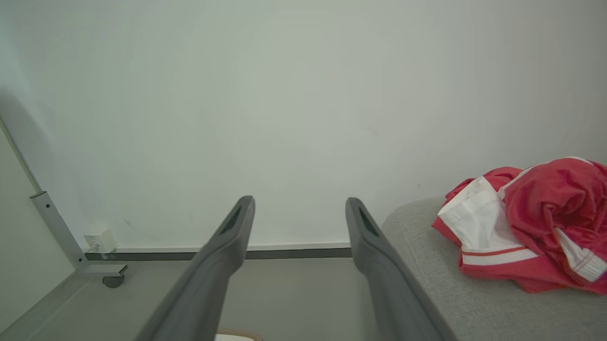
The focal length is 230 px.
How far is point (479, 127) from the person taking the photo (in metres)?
0.582

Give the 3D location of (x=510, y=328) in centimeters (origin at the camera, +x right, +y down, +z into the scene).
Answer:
(20.0, 13.3, 20.7)

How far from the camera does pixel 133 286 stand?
0.826 meters

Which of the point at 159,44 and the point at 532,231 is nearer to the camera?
the point at 532,231

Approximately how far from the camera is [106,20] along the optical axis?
58.2cm

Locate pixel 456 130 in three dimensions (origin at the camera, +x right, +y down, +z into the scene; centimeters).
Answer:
(40.8, -15.3, 59.4)

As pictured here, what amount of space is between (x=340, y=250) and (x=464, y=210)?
0.572 m

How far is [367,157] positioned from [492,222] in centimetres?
43.2

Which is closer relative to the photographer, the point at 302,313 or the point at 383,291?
the point at 383,291

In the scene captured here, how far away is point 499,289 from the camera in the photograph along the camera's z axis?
0.790 feet

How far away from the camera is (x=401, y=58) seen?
541 millimetres

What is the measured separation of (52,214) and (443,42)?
1.248 m

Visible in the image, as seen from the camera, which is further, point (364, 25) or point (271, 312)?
point (271, 312)

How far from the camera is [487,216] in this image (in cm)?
25.0

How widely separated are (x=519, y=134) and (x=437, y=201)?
387mm

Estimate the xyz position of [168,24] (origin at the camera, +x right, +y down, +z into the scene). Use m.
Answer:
(-0.338, -0.420, 0.572)

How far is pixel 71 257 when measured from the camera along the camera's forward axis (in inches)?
31.16

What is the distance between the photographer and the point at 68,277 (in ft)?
2.556

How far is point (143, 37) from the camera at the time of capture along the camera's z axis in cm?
59.2

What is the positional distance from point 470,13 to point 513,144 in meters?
0.344

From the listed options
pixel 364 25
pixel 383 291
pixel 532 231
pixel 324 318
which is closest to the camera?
pixel 383 291

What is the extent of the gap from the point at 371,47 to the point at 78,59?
818 millimetres

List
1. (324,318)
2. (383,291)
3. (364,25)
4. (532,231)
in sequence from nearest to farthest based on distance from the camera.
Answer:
(383,291), (532,231), (364,25), (324,318)
